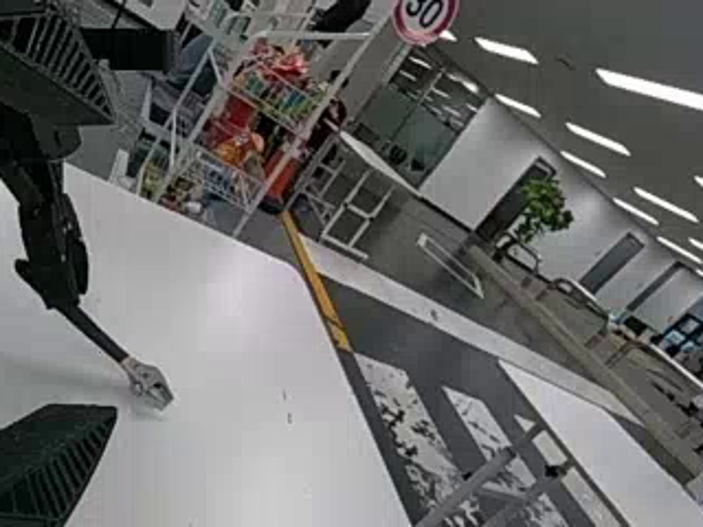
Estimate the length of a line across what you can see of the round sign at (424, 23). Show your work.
Physical size: about 37.9 cm
Endpoints: (394, 23), (451, 23)
Apparent size = 451 - 394 = 57 px
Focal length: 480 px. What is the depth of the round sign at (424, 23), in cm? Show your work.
Distance from the camera = focal length * physical size / apparent size = 480 * 37.9 / 57 = 319.2 cm
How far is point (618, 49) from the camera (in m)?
4.099
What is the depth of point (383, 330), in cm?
306.6
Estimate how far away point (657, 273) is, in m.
6.621
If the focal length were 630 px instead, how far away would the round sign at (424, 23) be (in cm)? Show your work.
Distance from the camera = focal length * physical size / apparent size = 630 * 37.9 / 57 = 418.9 cm
